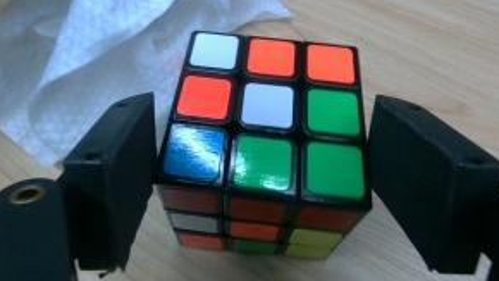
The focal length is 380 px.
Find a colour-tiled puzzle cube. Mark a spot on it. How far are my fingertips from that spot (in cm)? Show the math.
Where the fingertips would meet: pixel (254, 126), depth ~ 11.2 cm
Colour-tiled puzzle cube: pixel (264, 173), depth ~ 8.2 cm
Forward = object depth - fingertip depth = 8.2 - 11.2 = -3.0 cm
Right of the fingertips ~ 0.0 cm
Down from the fingertips ~ 0.8 cm
Distance = sqrt(forward**2 + right**2 + down**2) = sqrt((-3.0)**2 + 0.0**2 + 0.8**2) = 3.1 cm
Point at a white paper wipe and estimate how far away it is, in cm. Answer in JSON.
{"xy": [90, 40], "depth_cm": 11.4}
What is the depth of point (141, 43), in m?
0.132
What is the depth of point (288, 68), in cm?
9.8
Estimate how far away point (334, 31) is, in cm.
20.4
